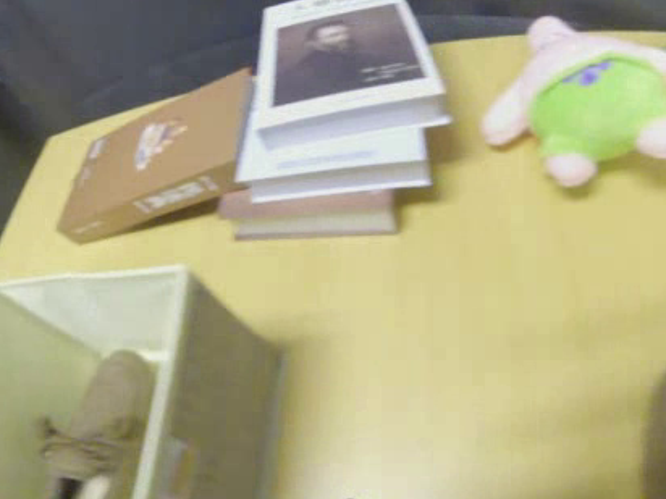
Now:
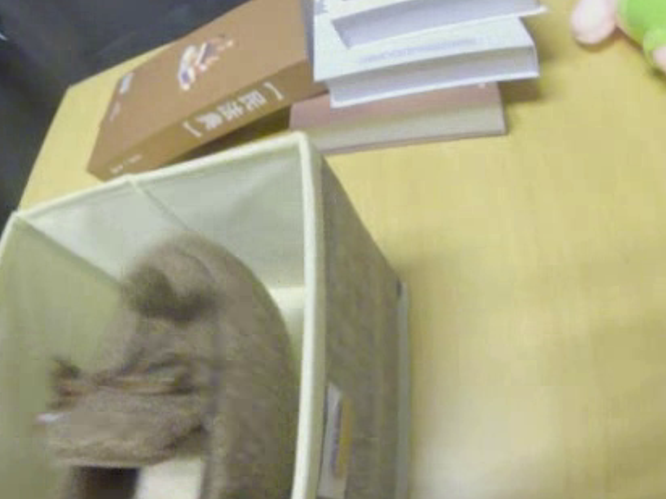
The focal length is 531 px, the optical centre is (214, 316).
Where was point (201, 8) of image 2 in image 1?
[180, 67]
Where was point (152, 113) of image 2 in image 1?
[112, 188]
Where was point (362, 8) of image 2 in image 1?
[282, 120]
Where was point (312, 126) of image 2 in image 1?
[236, 216]
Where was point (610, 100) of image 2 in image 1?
[499, 203]
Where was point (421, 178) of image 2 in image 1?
[319, 266]
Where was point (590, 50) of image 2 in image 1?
[498, 150]
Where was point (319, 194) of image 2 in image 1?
[187, 312]
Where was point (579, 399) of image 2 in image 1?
[408, 461]
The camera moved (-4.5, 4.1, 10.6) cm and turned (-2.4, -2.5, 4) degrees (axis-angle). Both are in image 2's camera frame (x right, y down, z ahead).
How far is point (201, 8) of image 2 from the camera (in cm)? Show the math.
In image 1: (180, 67)
Lens distortion: too large to triangulate
Depth by eye: about 75.7 cm
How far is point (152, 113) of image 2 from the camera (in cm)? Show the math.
In image 1: (112, 188)
Lens distortion: too large to triangulate
Depth by eye: about 51.3 cm
